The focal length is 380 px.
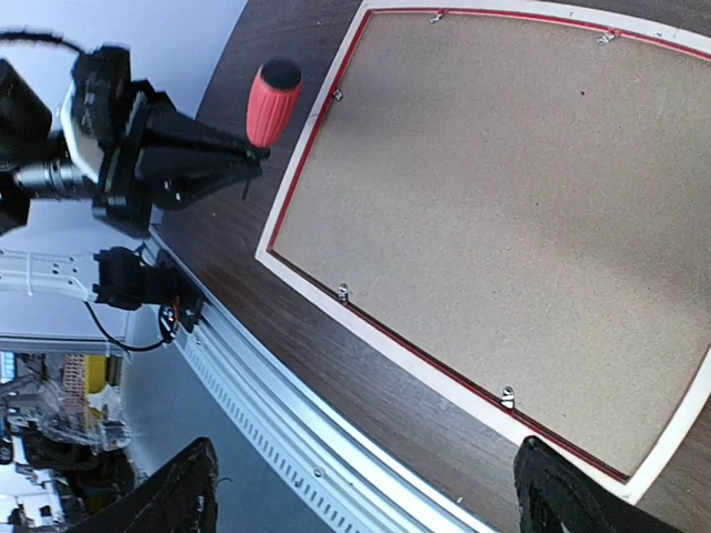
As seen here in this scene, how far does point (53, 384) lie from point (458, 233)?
3.444 feet

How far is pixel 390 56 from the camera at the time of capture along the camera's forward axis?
0.35 metres

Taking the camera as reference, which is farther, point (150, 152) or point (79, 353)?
point (79, 353)

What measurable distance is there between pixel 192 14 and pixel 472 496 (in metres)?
0.84

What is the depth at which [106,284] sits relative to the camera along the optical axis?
17.89 inches

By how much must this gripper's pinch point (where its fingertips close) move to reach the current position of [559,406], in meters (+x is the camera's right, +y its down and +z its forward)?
(0.136, 0.045, 0.133)

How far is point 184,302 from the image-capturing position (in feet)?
1.79

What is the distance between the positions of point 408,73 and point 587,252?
23.2cm

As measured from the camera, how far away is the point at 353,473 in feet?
1.10

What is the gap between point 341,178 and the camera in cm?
36.9

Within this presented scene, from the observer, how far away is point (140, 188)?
20.4 centimetres

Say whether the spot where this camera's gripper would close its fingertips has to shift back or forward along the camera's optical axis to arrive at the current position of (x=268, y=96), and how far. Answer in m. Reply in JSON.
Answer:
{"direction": "forward", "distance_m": 0.073}

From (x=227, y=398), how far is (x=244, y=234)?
0.22 m

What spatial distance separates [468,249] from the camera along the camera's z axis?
0.922ft

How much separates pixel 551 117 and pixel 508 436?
23.8cm

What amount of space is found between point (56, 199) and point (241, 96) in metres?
0.38

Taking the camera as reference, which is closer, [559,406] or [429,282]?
[559,406]

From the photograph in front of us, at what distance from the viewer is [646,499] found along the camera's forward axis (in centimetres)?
17.9

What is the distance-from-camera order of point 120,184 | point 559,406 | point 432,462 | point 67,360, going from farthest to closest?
point 67,360 > point 432,462 > point 559,406 > point 120,184

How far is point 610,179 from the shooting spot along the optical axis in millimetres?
217

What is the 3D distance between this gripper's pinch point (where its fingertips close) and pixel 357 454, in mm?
276

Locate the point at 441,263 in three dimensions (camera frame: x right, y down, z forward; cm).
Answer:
(6.4, 0.0, 29.4)

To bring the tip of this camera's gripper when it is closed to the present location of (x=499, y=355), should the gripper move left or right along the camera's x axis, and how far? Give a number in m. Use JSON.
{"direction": "right", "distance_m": 0.099}

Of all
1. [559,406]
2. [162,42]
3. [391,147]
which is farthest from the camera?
[162,42]

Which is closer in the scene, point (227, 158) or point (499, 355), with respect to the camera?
point (227, 158)

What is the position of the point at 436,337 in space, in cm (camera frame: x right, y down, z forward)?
(5.9, 5.7, 29.1)

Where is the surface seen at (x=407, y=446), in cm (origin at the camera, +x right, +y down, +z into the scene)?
(4.1, 16.1, 30.5)
